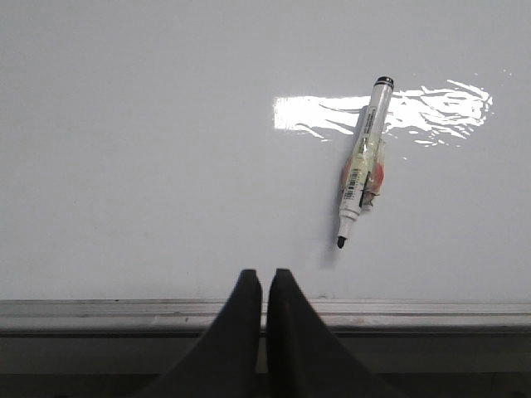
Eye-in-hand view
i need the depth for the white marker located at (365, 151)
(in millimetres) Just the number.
299

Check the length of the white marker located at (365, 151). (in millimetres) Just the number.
137

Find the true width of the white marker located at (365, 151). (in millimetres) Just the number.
17

